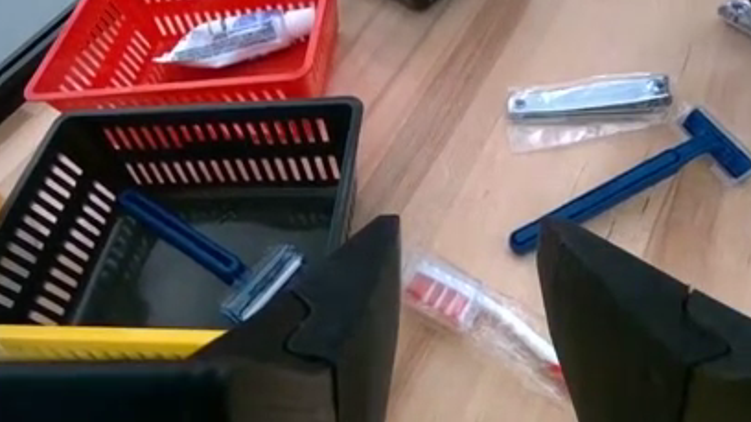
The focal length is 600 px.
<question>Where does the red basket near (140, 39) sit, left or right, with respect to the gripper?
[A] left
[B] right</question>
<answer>A</answer>
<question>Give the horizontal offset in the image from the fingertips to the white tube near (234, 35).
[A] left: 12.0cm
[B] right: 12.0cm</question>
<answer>A</answer>
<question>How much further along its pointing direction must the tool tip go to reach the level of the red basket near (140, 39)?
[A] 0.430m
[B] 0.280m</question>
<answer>B</answer>
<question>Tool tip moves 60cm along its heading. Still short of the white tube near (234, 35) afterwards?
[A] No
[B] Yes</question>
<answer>A</answer>
